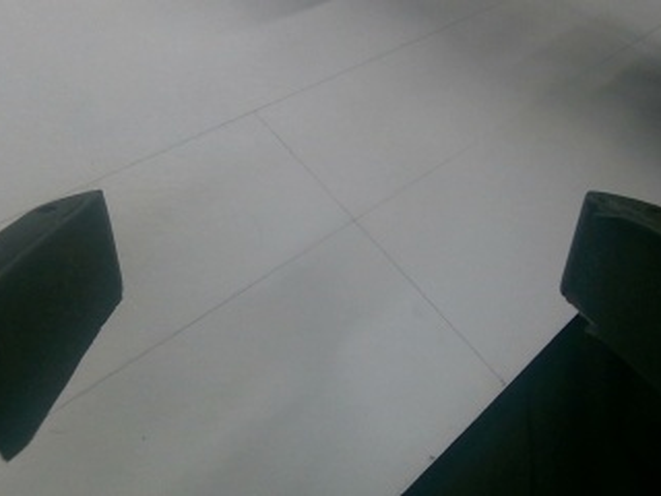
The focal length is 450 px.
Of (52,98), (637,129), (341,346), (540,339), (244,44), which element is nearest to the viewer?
(341,346)

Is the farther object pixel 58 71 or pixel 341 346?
pixel 58 71

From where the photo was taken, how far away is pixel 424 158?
0.892 feet

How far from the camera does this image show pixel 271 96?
276 mm

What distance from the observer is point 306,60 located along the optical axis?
298 mm

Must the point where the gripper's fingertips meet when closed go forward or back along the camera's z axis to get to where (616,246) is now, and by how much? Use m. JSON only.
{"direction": "back", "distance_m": 0.033}

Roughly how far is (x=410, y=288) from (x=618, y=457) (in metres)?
0.118

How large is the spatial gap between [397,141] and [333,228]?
0.256 ft

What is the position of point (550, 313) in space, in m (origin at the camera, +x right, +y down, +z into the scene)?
(0.113, 0.033, 0.234)

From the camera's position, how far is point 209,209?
228 millimetres

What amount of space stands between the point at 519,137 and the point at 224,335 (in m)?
0.225

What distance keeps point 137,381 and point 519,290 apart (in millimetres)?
190

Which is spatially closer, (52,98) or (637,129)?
(52,98)

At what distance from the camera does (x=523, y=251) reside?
251mm

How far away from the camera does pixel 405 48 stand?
0.322m

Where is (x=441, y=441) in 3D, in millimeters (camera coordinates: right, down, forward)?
(47, 82, 192)

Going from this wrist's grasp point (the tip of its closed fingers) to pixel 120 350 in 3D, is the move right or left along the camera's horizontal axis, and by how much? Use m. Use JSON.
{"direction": "left", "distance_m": 0.089}

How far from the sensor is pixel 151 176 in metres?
0.231

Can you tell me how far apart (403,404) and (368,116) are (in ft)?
0.564

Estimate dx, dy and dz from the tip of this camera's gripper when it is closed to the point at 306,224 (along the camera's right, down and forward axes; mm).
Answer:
(-13, -8, 126)

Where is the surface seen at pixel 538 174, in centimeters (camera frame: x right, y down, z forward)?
(12.8, -4.5, 28.2)

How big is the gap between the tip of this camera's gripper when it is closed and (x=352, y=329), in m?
0.111

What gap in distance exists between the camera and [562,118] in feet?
1.028

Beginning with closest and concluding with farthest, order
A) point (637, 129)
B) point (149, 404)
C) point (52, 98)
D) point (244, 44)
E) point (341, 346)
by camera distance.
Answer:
point (149, 404) → point (341, 346) → point (52, 98) → point (244, 44) → point (637, 129)

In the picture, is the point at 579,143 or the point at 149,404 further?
the point at 579,143

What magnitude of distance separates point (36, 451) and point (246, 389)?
8.1 cm

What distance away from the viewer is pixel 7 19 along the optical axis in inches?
10.59
